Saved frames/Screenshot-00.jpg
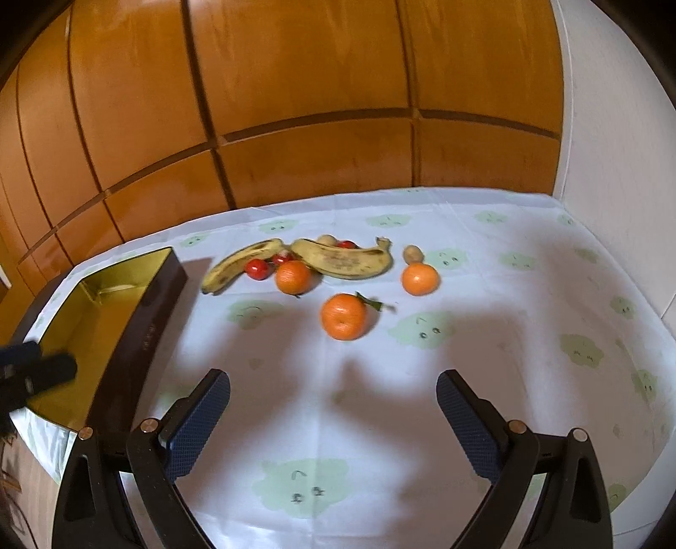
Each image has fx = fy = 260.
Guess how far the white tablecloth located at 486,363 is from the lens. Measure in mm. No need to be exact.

195 mm

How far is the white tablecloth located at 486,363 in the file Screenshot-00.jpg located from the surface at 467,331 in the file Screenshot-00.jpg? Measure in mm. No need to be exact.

39 mm

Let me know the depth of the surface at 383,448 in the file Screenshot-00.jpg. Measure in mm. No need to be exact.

159 mm

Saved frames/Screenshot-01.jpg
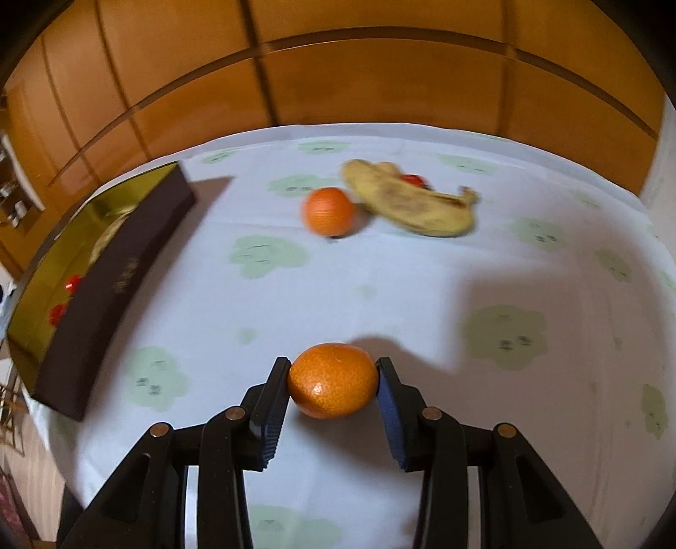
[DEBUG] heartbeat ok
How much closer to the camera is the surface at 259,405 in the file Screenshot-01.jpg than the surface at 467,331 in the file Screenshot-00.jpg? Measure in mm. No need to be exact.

140 mm

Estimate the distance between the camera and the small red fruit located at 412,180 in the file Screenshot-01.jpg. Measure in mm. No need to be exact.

193 mm

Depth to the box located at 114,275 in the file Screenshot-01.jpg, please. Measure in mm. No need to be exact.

161 mm

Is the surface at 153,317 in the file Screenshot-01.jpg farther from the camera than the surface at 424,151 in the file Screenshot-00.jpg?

No

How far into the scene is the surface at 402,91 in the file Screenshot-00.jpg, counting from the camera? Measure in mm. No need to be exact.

347 mm

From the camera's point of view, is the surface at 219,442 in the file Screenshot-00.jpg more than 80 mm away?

Yes

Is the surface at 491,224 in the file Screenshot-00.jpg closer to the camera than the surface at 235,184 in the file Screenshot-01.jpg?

No

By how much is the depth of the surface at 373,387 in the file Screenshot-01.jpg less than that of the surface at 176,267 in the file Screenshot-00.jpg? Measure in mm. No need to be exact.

206 mm

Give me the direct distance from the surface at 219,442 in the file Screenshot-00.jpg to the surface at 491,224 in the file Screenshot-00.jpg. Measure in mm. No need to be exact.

461 mm

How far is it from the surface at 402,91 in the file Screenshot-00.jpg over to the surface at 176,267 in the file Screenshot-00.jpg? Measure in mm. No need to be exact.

472 mm

